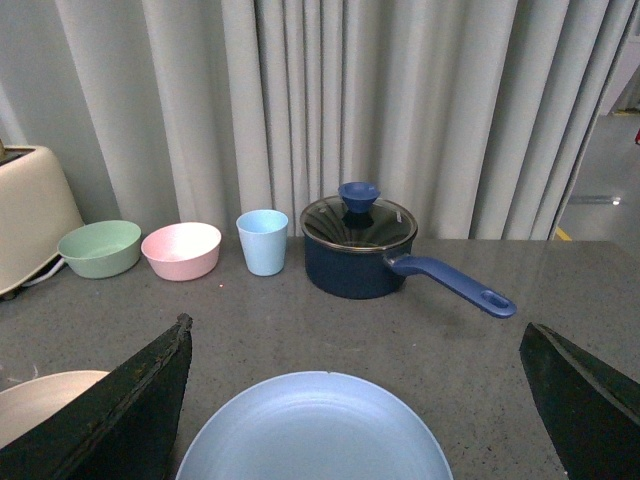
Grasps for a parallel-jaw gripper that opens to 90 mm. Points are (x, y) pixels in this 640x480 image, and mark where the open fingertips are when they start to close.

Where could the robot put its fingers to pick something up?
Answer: [[235, 249], [292, 243]]

